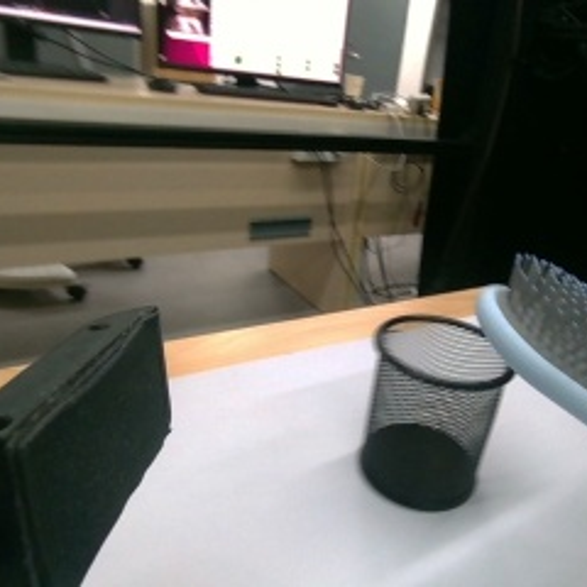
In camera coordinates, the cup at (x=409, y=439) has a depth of 32 centimetres.
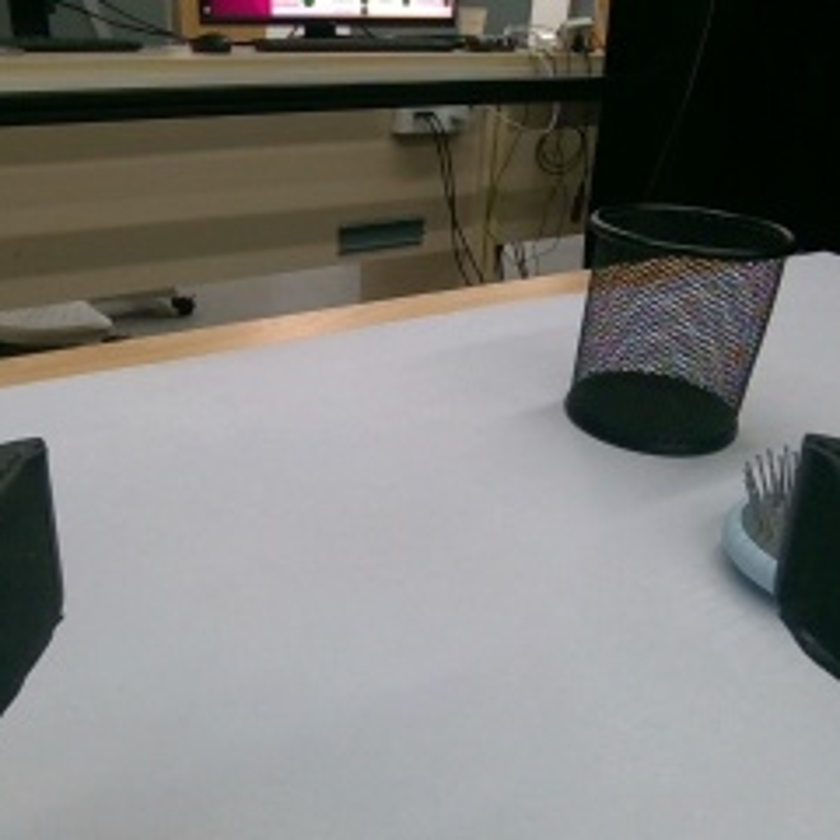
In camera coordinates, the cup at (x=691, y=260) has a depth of 31 centimetres.
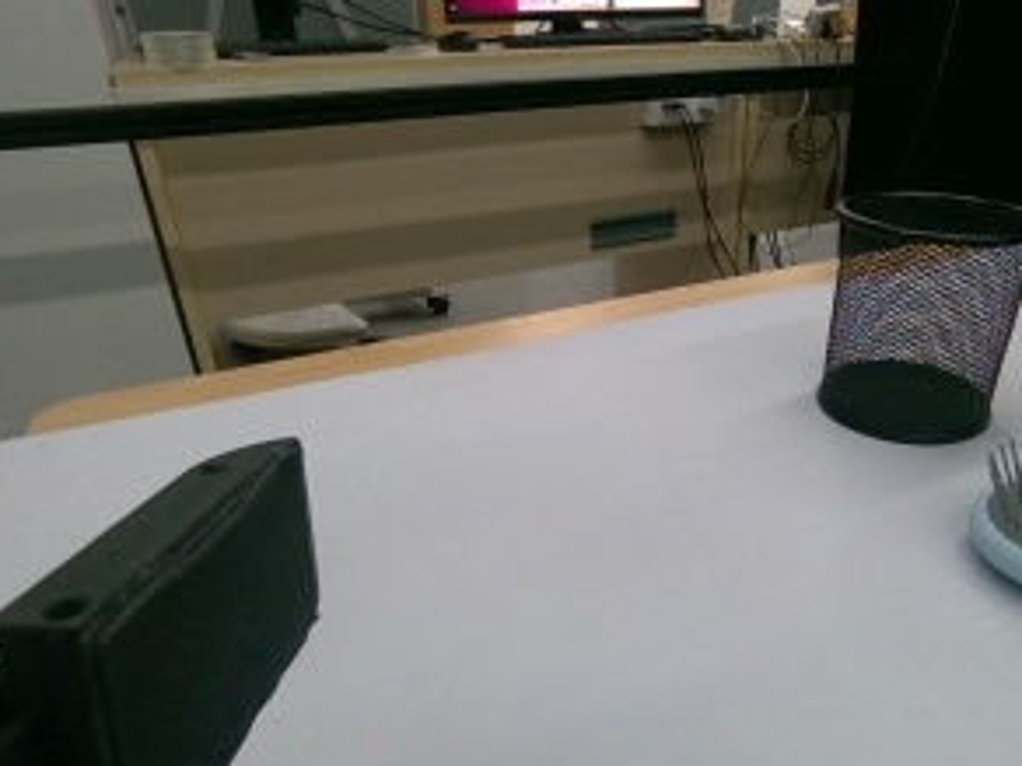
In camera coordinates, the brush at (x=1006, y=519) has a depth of 28 centimetres.
